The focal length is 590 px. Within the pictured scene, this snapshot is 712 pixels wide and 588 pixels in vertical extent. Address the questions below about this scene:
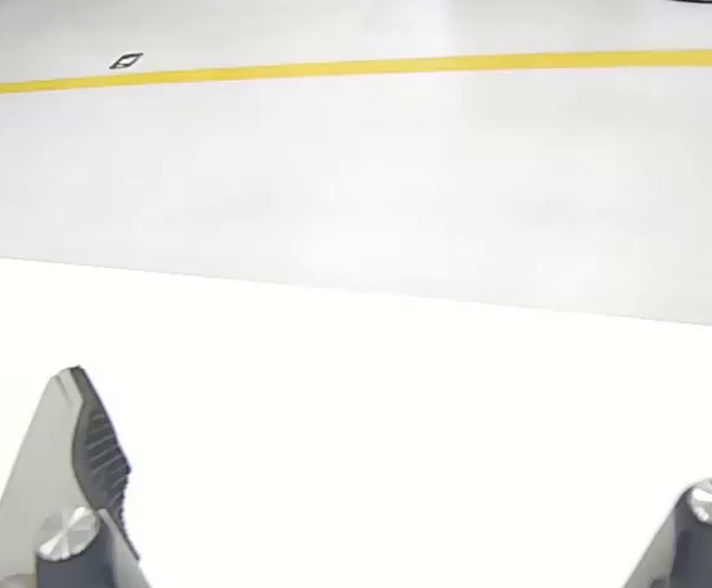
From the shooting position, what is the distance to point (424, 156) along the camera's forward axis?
1520 millimetres

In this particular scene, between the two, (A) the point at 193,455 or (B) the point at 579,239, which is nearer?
(A) the point at 193,455

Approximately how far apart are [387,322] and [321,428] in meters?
0.091

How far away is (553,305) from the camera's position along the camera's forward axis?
1.105 m

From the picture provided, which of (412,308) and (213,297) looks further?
(213,297)

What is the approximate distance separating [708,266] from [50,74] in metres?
2.456

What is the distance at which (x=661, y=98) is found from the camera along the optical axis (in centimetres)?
146.6

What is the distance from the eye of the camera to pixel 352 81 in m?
1.852

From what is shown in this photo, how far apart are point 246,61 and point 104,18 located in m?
1.034

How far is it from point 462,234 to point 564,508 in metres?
1.026

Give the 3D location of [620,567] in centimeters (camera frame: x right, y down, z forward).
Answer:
(13.4, 14.2, 27.8)

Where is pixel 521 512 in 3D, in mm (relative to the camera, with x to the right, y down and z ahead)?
(90, 123, 312)

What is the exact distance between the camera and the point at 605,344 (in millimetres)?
365

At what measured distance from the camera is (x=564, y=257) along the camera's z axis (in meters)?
1.182

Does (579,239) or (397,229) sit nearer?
(579,239)

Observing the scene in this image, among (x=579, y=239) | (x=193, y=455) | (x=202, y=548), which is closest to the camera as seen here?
(x=202, y=548)

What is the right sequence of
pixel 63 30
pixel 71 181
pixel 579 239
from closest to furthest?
1. pixel 579 239
2. pixel 71 181
3. pixel 63 30

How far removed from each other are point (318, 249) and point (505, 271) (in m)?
0.437

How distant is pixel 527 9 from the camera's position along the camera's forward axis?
6.386ft

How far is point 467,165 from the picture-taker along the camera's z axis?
1.454 metres

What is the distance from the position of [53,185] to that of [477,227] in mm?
1295

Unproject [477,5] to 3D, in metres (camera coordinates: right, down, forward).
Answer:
(0.407, -1.000, 2.035)

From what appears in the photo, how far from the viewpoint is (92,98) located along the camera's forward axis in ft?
7.148
